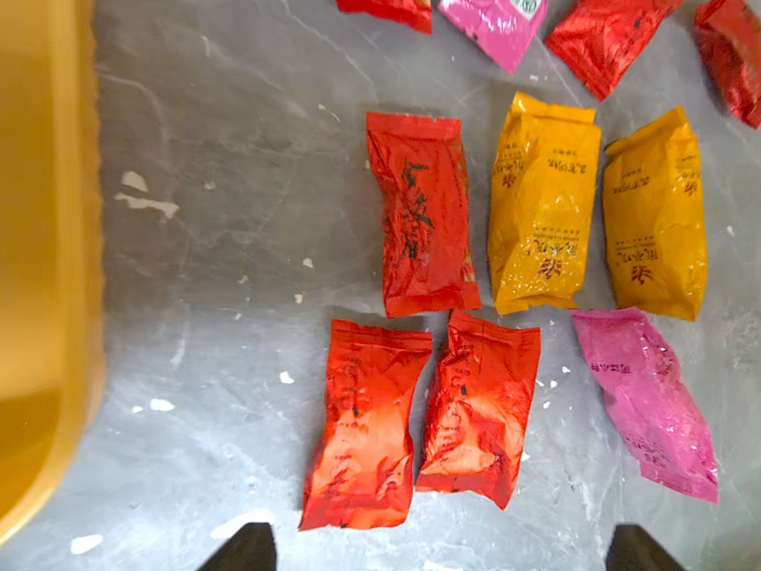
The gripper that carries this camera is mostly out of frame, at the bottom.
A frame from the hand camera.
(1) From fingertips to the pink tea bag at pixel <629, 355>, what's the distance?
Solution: Estimated at 0.190 m.
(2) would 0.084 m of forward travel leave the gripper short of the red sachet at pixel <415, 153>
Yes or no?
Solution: Yes
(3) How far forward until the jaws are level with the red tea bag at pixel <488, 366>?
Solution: Something like 0.129 m.
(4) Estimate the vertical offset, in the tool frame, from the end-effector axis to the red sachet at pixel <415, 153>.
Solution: Shift 0.055 m up to line up.
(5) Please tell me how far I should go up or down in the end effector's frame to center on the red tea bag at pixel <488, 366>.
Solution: It's 0.042 m down in the gripper's frame.
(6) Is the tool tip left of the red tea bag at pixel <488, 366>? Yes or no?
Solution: Yes
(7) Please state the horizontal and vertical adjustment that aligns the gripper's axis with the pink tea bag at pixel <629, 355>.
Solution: Shift 0.112 m right and 0.047 m down.
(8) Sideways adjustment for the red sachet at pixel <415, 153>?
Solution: From here, 0.009 m left.
